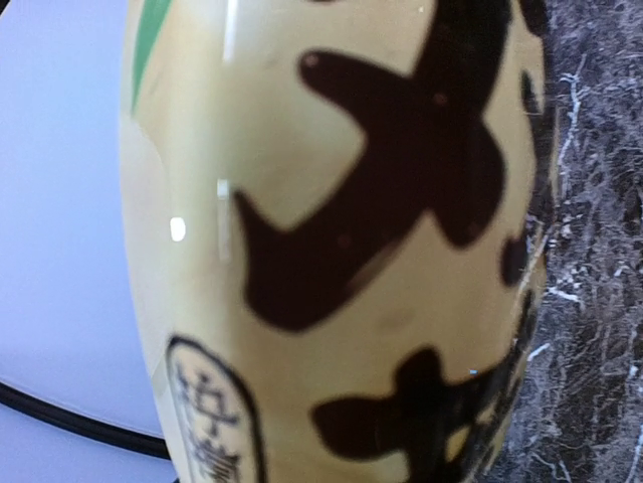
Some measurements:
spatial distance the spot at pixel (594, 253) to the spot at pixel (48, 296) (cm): 78.1
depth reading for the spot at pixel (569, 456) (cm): 21.4
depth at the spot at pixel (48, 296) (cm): 47.7
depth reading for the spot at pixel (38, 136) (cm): 45.7
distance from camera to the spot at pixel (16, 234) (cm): 45.0
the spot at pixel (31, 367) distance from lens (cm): 45.9
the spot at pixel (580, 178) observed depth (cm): 30.2
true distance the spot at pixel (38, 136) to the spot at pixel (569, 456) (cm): 85.6
